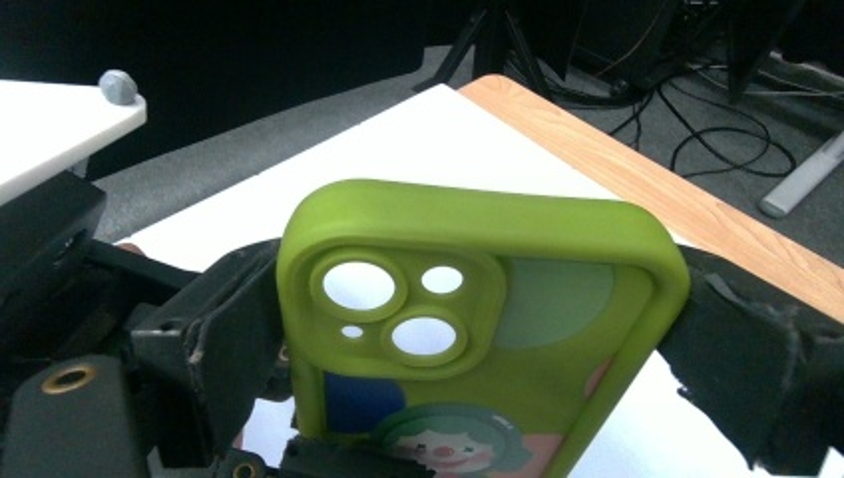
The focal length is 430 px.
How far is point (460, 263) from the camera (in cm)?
7.8
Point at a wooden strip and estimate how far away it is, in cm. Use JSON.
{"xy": [695, 214], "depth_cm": 42.5}
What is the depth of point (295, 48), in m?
1.17
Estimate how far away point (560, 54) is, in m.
1.44
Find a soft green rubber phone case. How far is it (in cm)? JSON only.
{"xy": [482, 303], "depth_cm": 8.3}
